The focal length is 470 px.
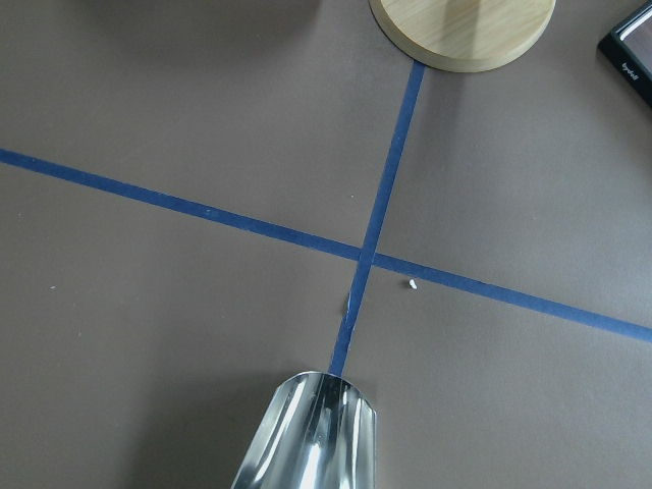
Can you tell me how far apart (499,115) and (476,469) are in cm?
26.2

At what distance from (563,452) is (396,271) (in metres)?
0.176

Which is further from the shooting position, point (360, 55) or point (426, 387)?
point (360, 55)

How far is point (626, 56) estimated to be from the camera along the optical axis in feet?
1.174

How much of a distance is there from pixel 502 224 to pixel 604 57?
0.525 feet

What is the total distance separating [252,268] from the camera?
346 millimetres

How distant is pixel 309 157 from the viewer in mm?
356

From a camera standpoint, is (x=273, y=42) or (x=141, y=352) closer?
(x=141, y=352)

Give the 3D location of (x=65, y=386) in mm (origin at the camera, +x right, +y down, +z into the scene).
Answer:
(-186, 102, 333)

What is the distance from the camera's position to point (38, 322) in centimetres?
33.8

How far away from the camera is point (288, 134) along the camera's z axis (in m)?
0.357

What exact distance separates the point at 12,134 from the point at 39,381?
0.601ft

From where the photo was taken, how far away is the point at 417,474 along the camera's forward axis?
33.4cm

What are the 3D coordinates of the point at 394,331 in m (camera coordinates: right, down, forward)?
(0.049, 0.065, 0.343)

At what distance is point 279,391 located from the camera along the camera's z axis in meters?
0.322

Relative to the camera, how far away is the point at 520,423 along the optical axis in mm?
338

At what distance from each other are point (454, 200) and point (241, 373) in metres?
0.202

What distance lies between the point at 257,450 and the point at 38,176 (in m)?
0.254

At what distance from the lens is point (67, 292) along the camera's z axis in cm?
34.1

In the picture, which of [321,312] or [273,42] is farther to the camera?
[273,42]

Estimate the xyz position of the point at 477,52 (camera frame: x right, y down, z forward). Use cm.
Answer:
(11.4, -14.5, 35.7)
